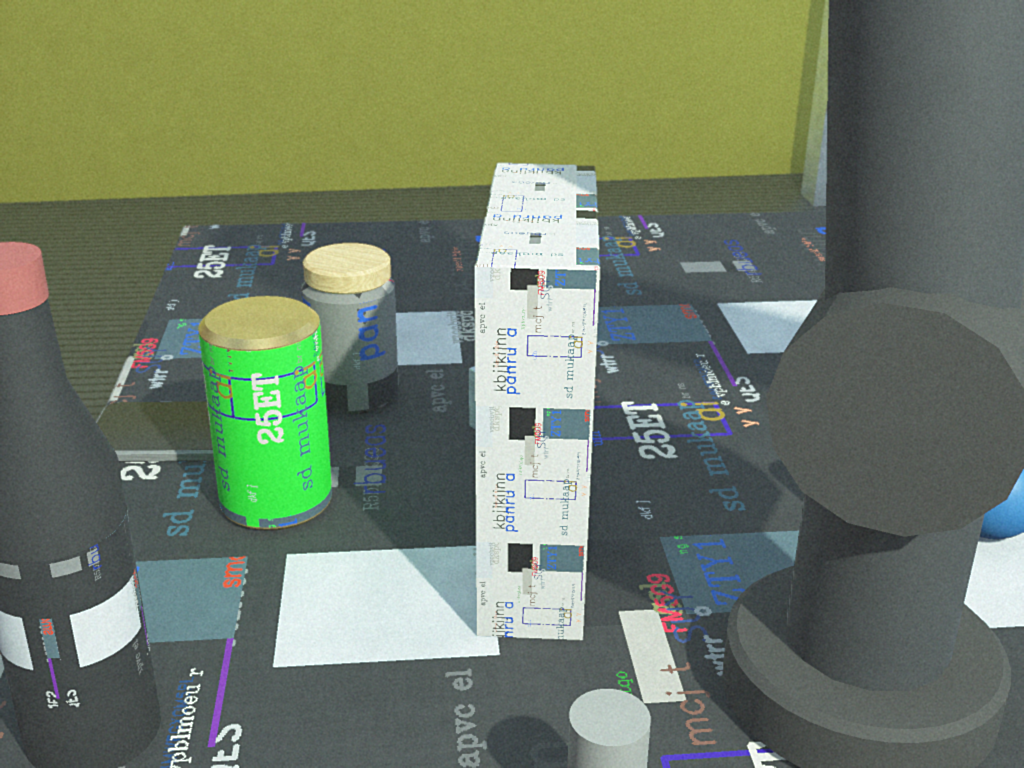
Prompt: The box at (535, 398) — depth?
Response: 543 mm

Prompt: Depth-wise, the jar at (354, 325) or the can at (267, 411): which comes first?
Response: the can

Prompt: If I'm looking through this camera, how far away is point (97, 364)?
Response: 2635 mm

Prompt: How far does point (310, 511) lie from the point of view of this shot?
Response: 691 mm

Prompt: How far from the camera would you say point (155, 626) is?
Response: 613 mm

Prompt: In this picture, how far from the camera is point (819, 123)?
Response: 3537 mm

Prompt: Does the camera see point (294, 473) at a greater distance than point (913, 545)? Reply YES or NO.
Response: YES

